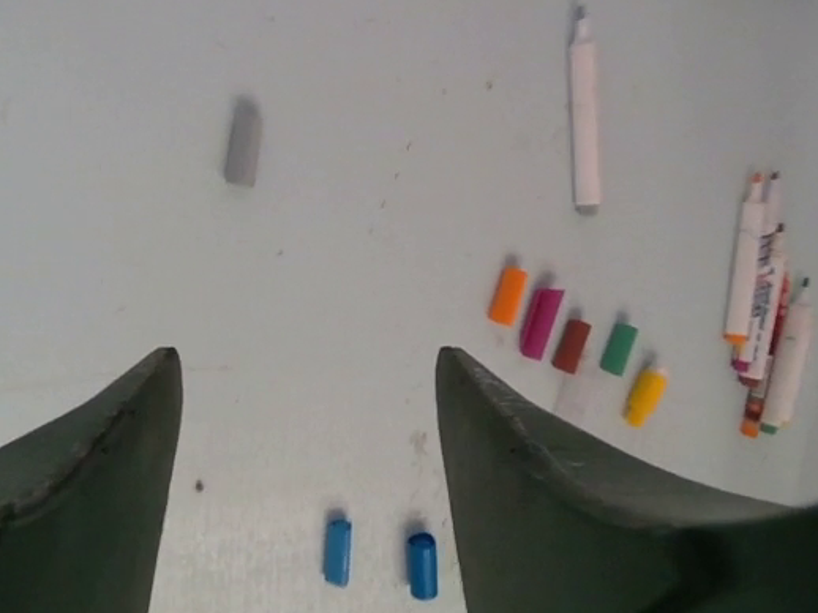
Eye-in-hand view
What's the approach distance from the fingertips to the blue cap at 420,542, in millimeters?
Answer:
About 38mm.
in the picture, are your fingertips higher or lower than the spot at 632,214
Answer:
In the picture, the fingertips appear lower than the spot at 632,214.
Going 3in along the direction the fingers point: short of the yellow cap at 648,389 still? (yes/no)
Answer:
Yes
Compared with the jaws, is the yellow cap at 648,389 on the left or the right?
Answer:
Right, judging by the image.
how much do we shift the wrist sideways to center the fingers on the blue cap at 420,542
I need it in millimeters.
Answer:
Something like 55mm right.
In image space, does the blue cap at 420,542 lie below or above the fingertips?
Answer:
The blue cap at 420,542 appears below the fingertips in the photo.
